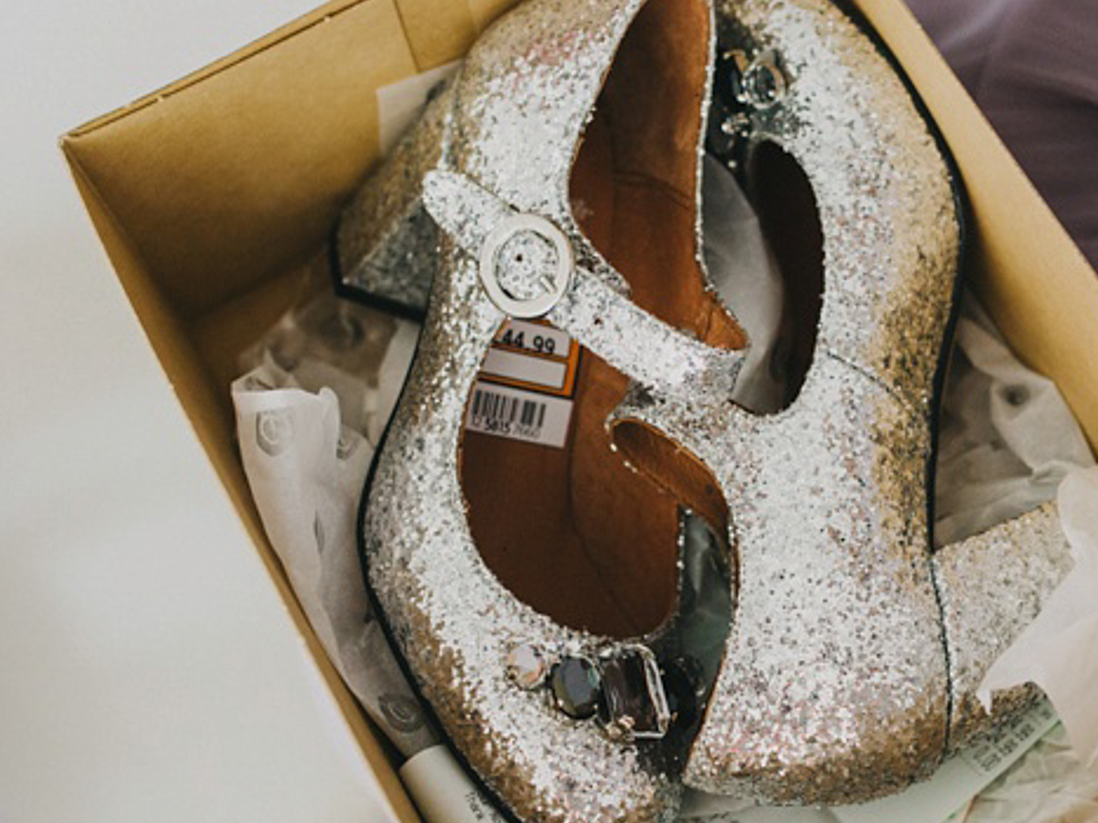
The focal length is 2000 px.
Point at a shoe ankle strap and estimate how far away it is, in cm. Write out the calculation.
Pixel: (570, 290)
Edges: (424, 186), (727, 396)
Span in pixels = √((727 - 424)² + (396 - 186)²) = 369 px
Physical span ≈ 9.2 cm
Depth = focal length · physical span / span in pixels = 2000 · 9.2 / 369 = 49.9 cm
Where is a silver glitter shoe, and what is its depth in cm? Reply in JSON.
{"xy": [539, 518], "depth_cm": 55.8}
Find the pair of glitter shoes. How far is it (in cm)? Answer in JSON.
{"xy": [666, 424], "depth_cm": 50.4}
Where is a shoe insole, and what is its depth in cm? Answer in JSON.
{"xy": [588, 480], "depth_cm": 56.0}
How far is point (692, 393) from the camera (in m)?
0.502
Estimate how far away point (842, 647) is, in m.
0.491
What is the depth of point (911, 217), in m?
0.528
